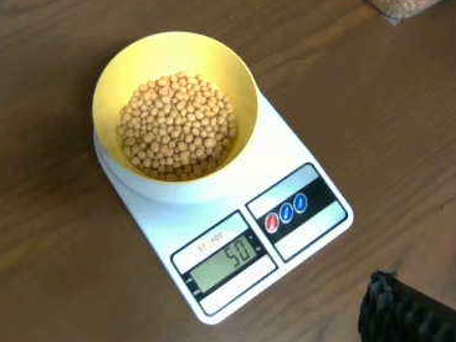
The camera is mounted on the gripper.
Prompt: The bowl at (164,54): nearer than 480 mm to the end effector's fingertips?
Response: yes

Prompt: How far should I advance the hand so its fingertips are level with the white scale at (231,241)? Reply in plain English.
Response: Projected onto the approach axis, the distance from the fingertips to the white scale at (231,241) comes to 188 mm.

Prompt: sideways offset the white scale at (231,241) vs gripper
Reply in plain English.
Response: The lateral move that lines the hand up with the white scale at (231,241) is 49 mm right.

